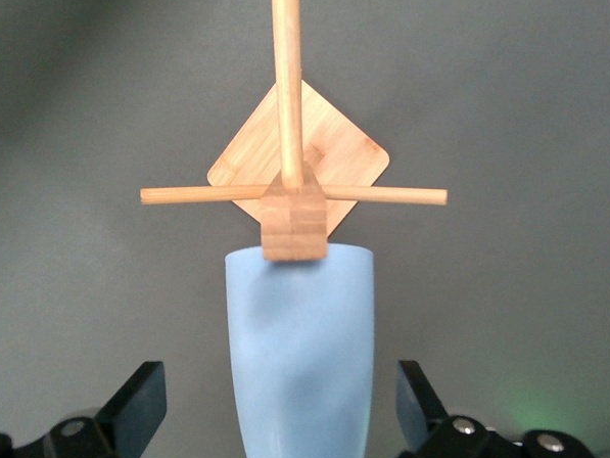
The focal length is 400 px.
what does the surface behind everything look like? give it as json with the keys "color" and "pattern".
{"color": "gray", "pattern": "plain"}
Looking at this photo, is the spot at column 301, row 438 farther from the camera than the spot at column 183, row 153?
no
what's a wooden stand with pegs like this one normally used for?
it's normally used for hanging things like mugs or cups.
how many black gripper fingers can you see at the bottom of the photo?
there are two black gripper fingers.
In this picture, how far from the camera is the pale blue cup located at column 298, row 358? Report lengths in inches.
Around 6.7 inches.
